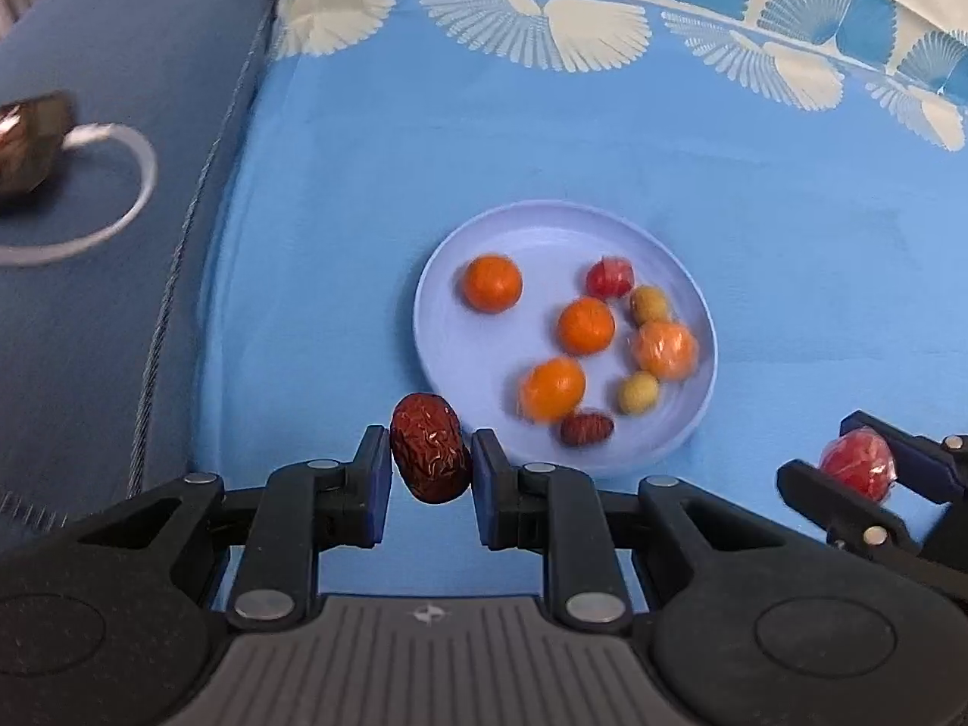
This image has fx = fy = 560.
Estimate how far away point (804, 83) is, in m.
0.568
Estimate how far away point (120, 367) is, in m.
0.258
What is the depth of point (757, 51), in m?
0.592
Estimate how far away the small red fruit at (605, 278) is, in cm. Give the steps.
True span ≈ 3.3 cm
Edge pixels: (585, 278), (633, 278)
Span in the image = 633 - 585 = 48 px
Depth = focal length · true span / span in the image = 560 · 3.3 / 48 = 38.5 cm
